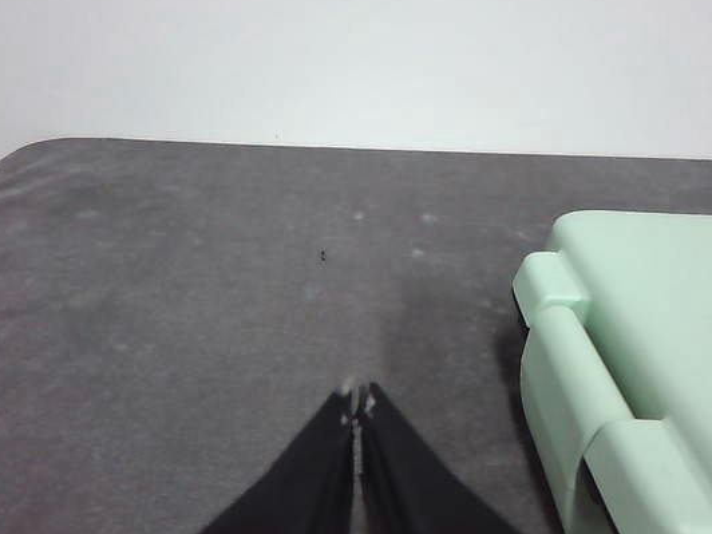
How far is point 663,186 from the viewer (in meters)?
0.637

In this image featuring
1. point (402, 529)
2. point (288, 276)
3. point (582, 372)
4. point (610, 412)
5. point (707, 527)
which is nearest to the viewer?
point (402, 529)

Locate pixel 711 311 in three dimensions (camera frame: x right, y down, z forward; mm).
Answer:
(150, 19, 258)

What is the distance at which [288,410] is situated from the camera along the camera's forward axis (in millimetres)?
323

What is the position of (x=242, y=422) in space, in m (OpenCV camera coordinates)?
(-0.058, 0.080, 0.314)

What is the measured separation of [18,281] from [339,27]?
409 mm

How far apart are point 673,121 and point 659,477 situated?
626 mm

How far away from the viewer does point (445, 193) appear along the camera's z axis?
1.967 feet

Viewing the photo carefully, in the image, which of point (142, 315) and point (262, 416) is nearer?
point (262, 416)

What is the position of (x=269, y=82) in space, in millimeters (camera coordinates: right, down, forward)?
(-96, -206, 674)

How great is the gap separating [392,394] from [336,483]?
25.2 cm

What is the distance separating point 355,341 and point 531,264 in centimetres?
12.1

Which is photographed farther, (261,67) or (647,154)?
(647,154)

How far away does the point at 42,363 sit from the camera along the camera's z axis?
0.349 meters

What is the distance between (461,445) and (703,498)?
0.445ft

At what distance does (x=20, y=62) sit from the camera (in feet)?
2.166

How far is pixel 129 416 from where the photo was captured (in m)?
0.315

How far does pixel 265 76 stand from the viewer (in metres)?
0.672

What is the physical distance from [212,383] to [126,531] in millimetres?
96

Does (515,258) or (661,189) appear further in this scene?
(661,189)

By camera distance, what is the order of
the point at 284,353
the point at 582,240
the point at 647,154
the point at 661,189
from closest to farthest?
the point at 582,240
the point at 284,353
the point at 661,189
the point at 647,154

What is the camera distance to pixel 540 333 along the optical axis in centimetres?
28.0

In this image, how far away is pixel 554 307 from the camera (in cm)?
28.4
